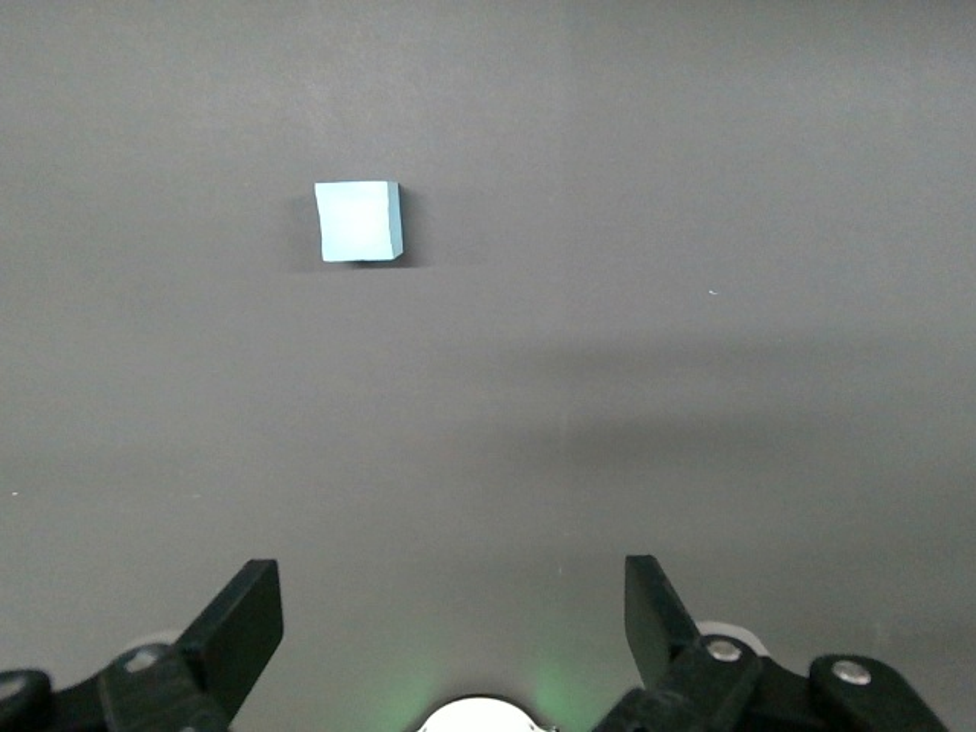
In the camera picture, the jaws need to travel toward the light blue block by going up.
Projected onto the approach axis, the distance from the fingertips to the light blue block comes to 32.8cm.
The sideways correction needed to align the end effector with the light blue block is 9.9cm to the left.
